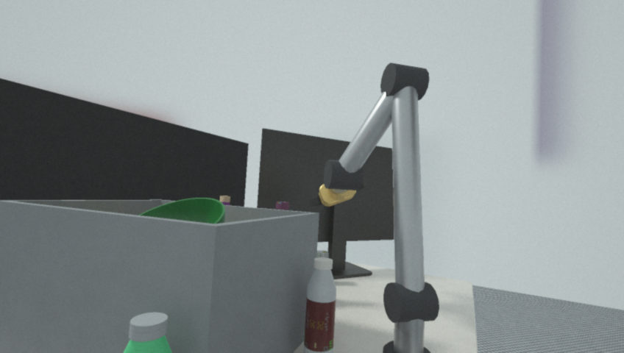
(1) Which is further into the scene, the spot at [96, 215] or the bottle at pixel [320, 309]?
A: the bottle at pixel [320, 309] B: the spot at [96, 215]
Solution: A: the bottle at pixel [320, 309]
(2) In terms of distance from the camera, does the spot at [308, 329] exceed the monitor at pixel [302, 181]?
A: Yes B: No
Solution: B: No
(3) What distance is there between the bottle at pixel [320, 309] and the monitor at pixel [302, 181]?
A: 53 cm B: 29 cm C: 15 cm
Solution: A: 53 cm
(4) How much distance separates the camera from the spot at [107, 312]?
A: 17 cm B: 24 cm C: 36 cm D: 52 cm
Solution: C: 36 cm
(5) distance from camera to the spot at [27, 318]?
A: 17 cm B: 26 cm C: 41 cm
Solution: C: 41 cm
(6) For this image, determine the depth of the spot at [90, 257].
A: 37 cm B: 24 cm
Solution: A: 37 cm
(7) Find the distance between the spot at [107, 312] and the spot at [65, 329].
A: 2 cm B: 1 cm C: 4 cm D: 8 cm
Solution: D: 8 cm
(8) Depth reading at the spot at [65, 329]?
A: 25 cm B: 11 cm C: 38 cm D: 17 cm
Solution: C: 38 cm
